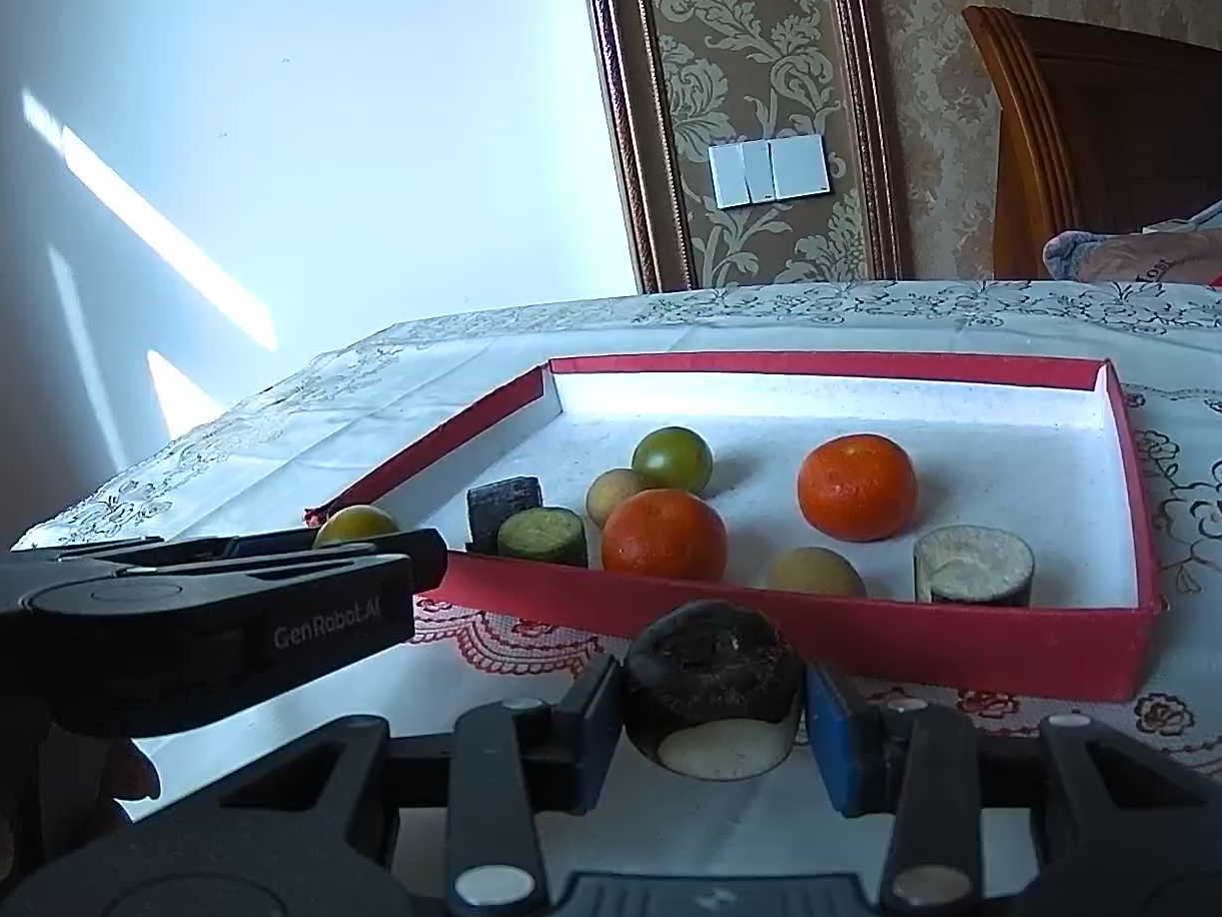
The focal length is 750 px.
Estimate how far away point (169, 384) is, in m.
0.870
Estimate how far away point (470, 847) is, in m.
0.061
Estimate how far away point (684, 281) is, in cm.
100.2
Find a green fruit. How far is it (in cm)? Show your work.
Location: (672, 459)
Endpoints: (635, 452), (713, 464)
Apparent size = sqrt((713 - 635)^2 + (464 - 452)^2) = 79 px
True size ≈ 3.4 cm
Depth = focal length * true size / apparent size = 750 * 3.4 / 79 = 32.3 cm
